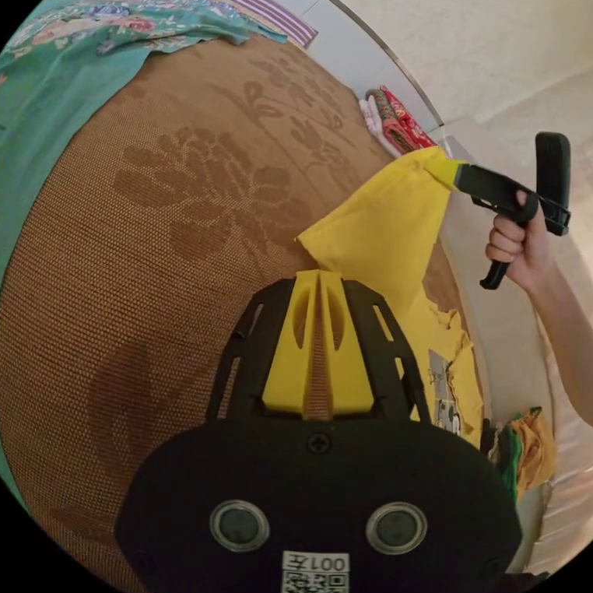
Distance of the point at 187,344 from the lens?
0.138 m.
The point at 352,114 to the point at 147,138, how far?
0.824 m.
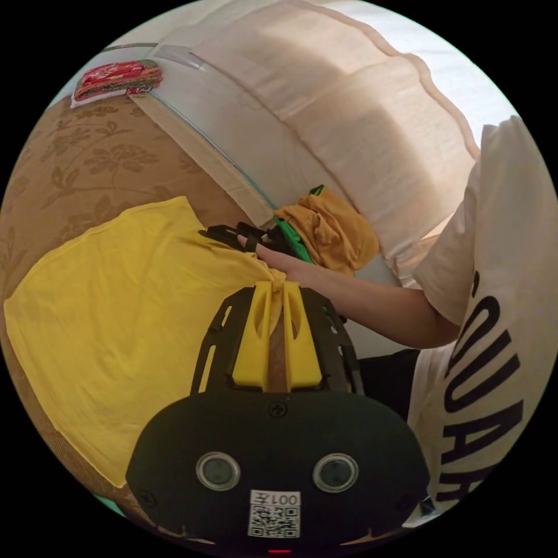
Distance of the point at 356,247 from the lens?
0.477 m.
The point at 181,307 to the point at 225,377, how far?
0.255 m.
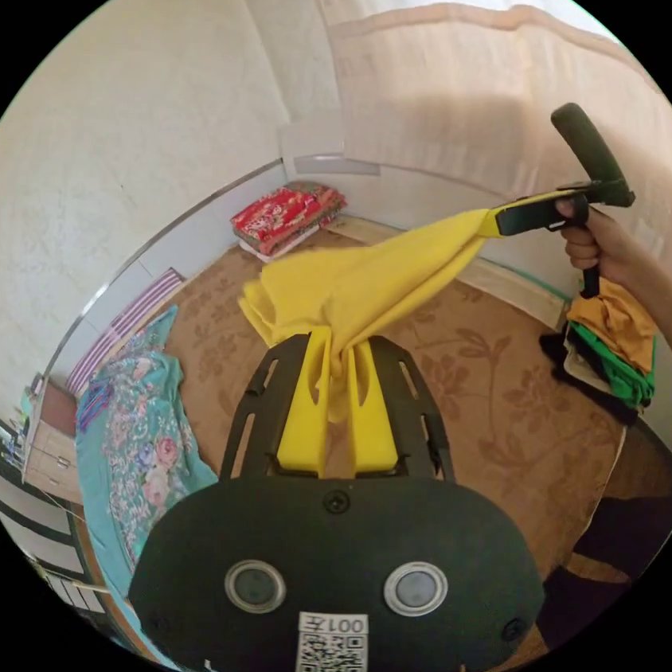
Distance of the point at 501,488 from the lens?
0.312 m.
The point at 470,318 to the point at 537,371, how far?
0.224 m.
